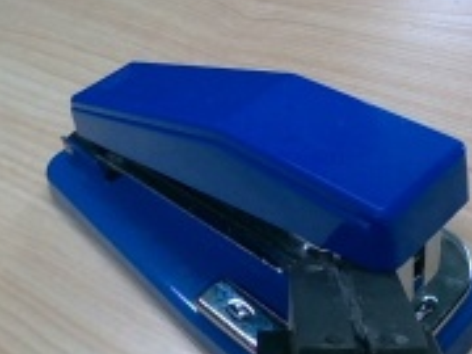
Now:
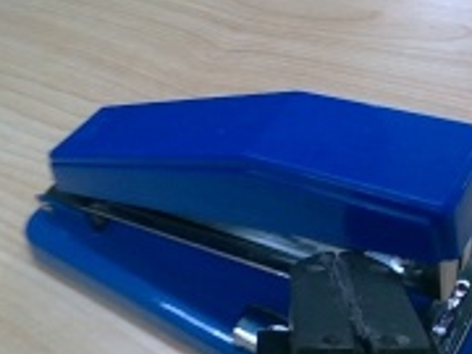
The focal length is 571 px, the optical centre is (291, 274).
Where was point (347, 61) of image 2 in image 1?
[373, 31]
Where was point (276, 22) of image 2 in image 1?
out of view
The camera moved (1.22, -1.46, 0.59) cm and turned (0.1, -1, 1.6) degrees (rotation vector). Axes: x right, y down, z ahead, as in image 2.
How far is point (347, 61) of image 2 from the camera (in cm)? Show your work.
In image 1: (373, 31)
Lens distortion: small
Without the rotation = (373, 31) rotated by (-0.1, 1, -1.6) degrees = (376, 29)
Parallax in y = 29 - 61 = -32 px
Pixels from centre = 29 - 274 = -245 px
Depth = (focal length * move down - pixels from centre * move ahead) / parallax = (571 * (-1.46) - (-245) * 0.59) / (-32) = (-833.66 - (-144.55)) / (-32) = -689.11 / (-32) = 21.5 cm
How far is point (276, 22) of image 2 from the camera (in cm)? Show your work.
In image 1: out of view, so can't triangulate
Depth by eye: about 24.7 cm
